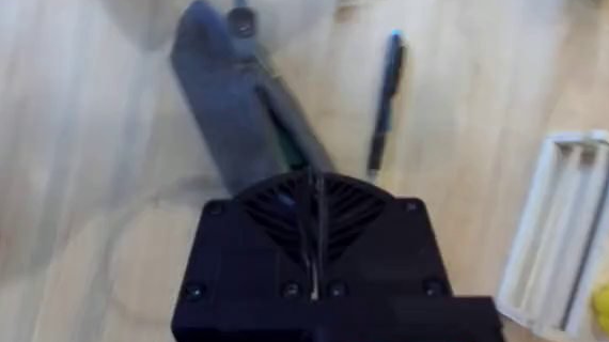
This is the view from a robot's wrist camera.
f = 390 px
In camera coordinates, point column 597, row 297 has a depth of 33.5 cm.
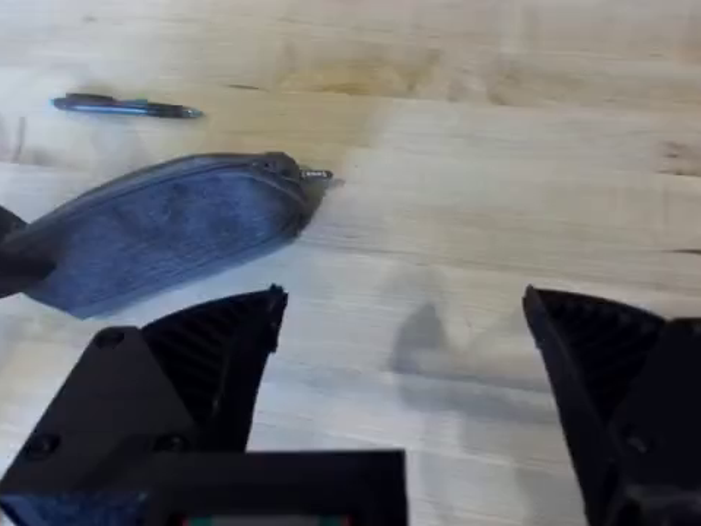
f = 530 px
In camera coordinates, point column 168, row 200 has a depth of 39.2 cm.
